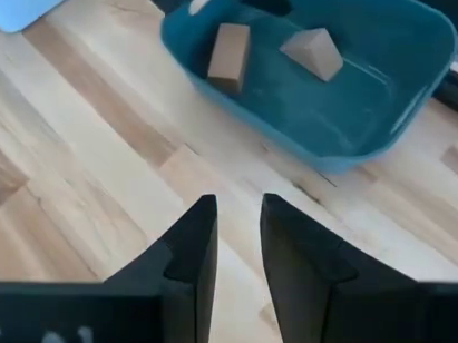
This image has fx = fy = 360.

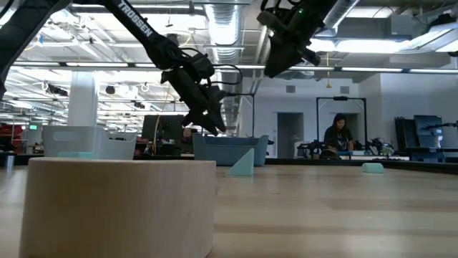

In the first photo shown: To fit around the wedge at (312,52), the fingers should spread 3.7 centimeters.
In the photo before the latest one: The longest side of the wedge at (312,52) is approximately 5.5 centimeters.
